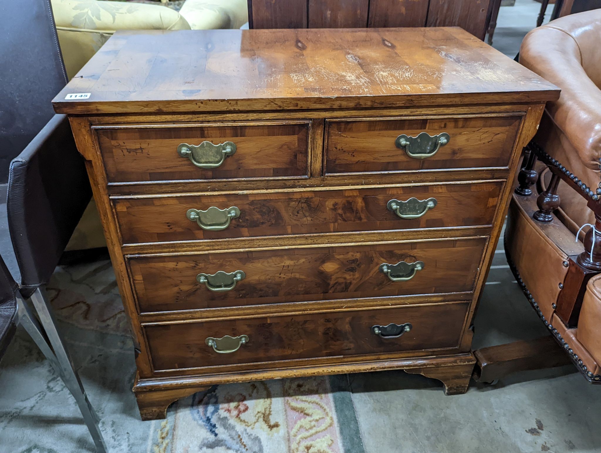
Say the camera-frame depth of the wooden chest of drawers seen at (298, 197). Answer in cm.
108.7 cm

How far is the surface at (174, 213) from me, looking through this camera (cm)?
107.5 cm

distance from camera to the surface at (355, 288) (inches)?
47.9 in

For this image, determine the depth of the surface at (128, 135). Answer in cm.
99.8 cm

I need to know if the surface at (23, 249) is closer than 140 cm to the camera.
yes

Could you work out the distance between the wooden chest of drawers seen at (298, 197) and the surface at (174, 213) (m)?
0.204 m

